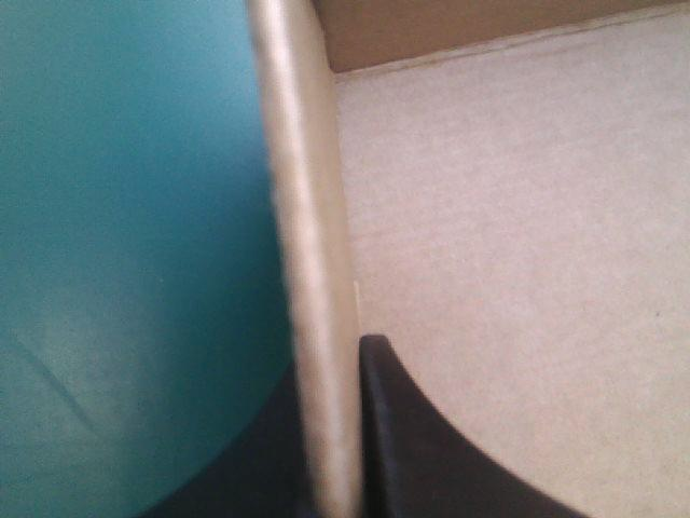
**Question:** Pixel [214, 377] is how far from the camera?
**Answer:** I'd say 16.5 centimetres.

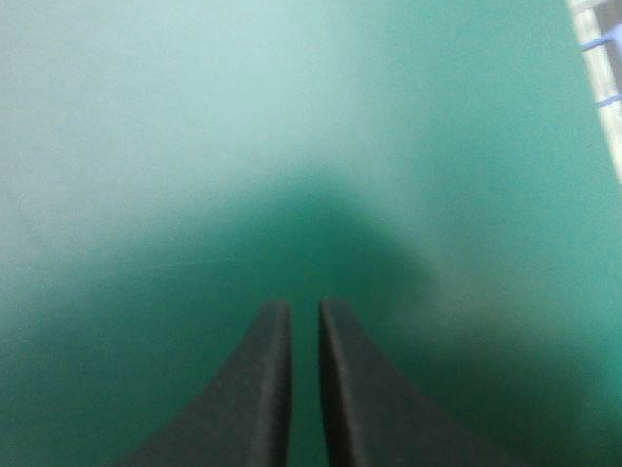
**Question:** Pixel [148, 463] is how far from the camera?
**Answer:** I'd say 6.3 centimetres.

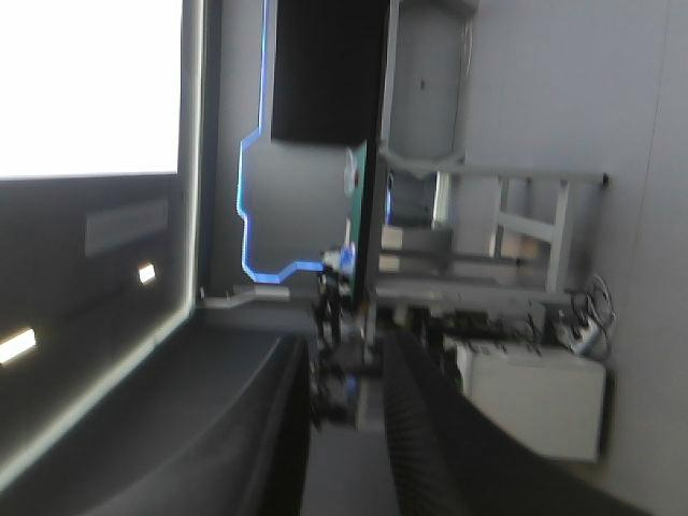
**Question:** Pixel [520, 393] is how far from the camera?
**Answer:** I'd say 129.5 centimetres.

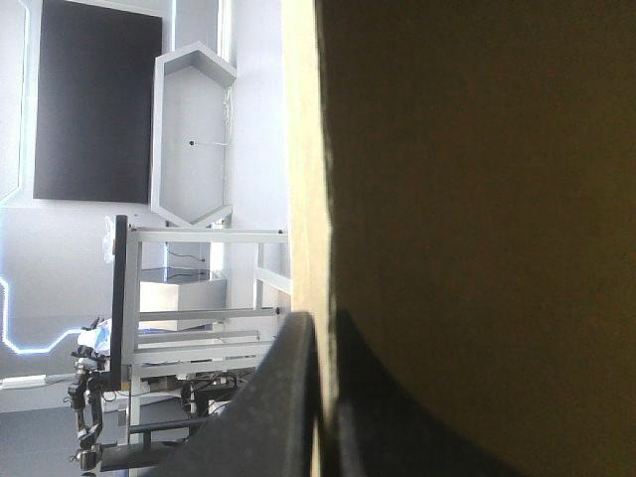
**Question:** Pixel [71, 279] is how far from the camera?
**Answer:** I'd say 370.1 centimetres.

